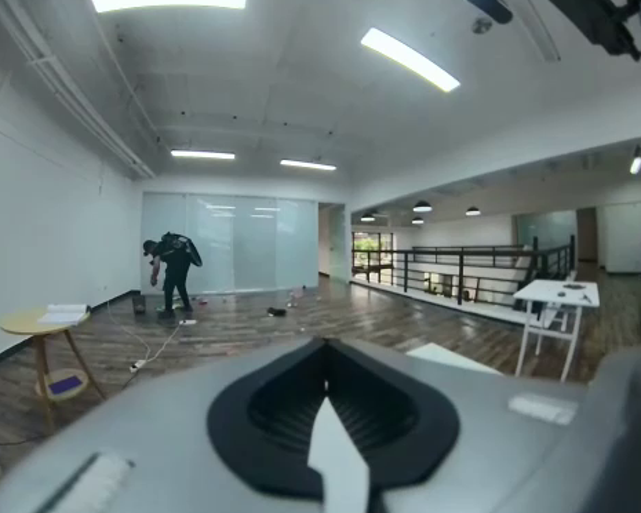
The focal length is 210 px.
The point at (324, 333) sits 240cm from the camera.
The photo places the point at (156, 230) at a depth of 350cm.
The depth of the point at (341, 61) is 205cm.
